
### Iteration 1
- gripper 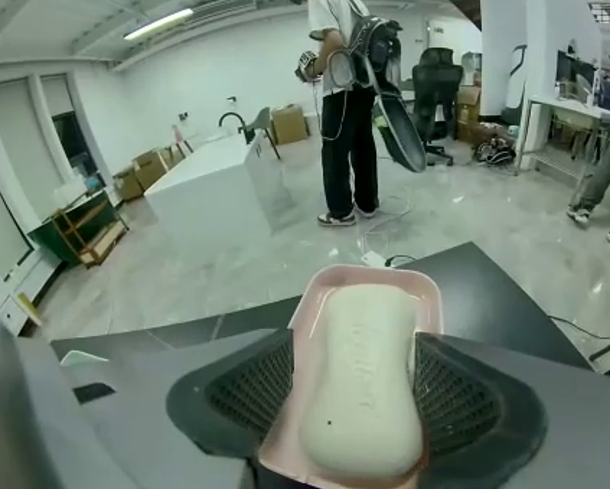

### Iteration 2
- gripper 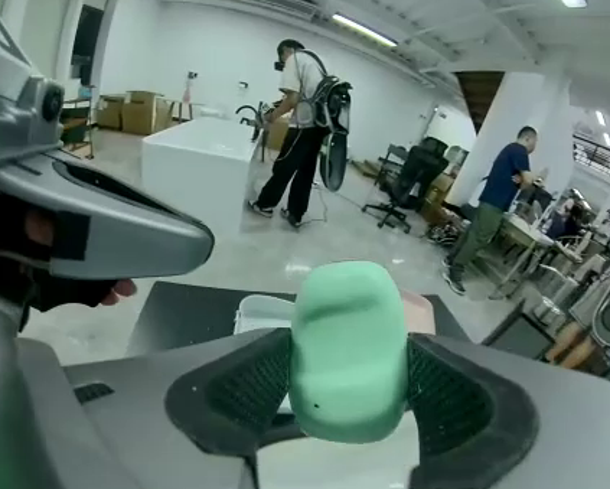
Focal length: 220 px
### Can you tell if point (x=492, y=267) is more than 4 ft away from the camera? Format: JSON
{"value": true}

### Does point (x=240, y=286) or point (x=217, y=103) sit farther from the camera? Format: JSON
{"value": "point (x=217, y=103)"}

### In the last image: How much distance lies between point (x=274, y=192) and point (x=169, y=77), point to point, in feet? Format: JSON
{"value_ft": 14.7}

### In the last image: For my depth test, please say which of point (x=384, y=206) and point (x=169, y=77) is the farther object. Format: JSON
{"value": "point (x=169, y=77)"}

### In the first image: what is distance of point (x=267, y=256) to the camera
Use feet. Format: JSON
{"value_ft": 4.8}

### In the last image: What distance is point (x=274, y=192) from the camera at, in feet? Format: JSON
{"value_ft": 5.9}

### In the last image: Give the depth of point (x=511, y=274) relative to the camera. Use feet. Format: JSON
{"value_ft": 5.0}

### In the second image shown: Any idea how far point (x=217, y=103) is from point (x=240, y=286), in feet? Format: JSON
{"value_ft": 14.9}

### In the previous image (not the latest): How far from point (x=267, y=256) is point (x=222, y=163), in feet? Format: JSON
{"value_ft": 2.2}

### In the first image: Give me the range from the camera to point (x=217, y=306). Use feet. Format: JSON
{"value_ft": 4.0}

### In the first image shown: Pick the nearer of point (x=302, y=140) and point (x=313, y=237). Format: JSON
{"value": "point (x=313, y=237)"}

